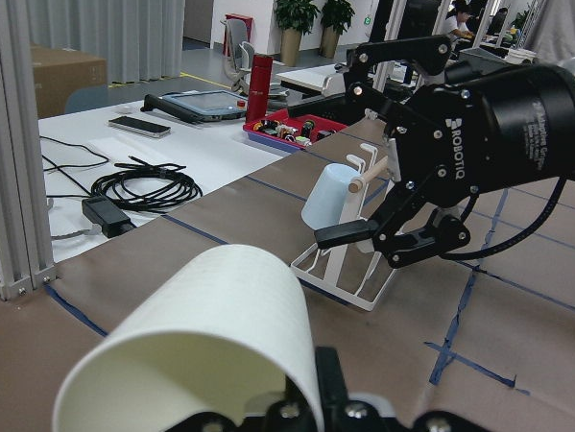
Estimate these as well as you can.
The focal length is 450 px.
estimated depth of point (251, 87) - 140.4 cm.
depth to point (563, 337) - 63.9 cm.
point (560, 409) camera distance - 51.7 cm.
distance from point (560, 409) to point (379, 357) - 21.2 cm.
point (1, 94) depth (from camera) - 41.9 cm.
